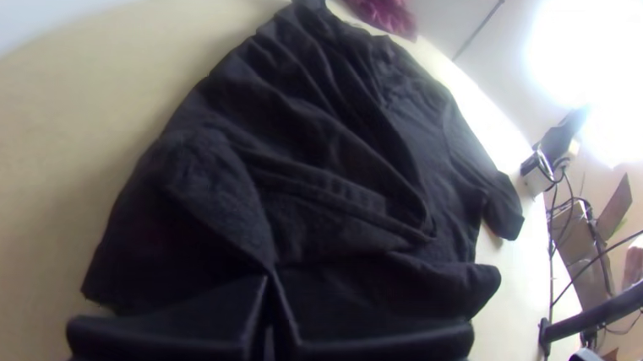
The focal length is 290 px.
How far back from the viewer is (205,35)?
283mm

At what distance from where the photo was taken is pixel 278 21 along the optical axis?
1.094 ft

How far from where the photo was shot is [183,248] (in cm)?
12.4

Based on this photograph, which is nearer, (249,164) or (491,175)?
(249,164)

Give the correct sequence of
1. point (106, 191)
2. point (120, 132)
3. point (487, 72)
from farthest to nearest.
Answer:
point (487, 72)
point (120, 132)
point (106, 191)

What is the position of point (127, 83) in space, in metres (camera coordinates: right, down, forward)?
(-0.160, -0.087, 0.198)

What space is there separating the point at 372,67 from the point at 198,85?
0.704ft

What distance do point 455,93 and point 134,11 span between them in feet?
1.920

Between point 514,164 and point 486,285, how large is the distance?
0.439 m

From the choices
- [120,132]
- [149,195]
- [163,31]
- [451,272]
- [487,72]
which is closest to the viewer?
[149,195]

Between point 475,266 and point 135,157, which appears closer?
point 135,157

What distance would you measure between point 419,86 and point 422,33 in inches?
45.07

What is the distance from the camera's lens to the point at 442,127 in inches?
15.39

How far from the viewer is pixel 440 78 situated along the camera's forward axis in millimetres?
560

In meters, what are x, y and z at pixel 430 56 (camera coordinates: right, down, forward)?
(0.275, -0.302, 0.632)

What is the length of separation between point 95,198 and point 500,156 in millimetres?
606

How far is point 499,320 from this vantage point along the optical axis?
25.5 centimetres

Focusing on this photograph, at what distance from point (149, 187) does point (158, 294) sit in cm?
5.4

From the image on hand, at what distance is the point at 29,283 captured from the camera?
9.2cm

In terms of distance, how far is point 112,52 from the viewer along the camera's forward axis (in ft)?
0.690

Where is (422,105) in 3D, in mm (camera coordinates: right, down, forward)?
(153, -111, 406)

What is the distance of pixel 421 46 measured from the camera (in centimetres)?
64.3

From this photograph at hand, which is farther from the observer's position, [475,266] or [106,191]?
[475,266]
